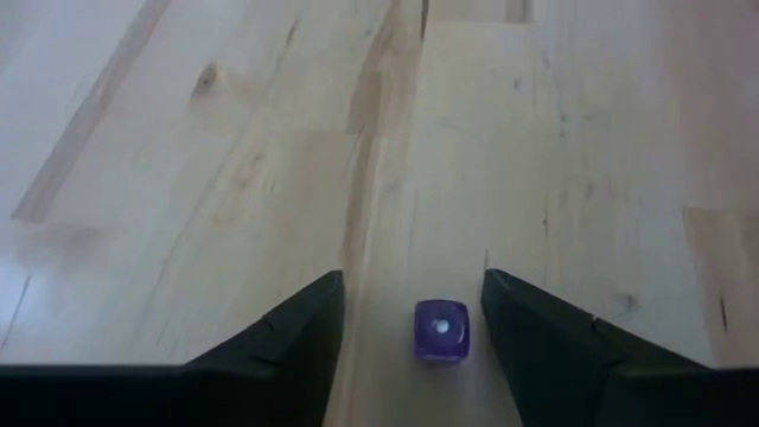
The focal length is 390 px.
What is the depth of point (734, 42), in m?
0.136
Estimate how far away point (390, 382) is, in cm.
9.5
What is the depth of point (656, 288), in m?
0.101
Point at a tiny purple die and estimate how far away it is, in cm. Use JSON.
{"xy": [441, 314], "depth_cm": 9.2}
